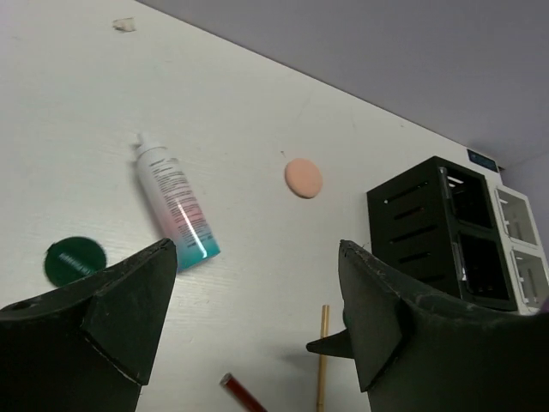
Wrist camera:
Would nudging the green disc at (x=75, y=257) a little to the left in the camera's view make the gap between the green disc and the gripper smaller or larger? larger
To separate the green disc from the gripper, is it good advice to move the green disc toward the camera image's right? no
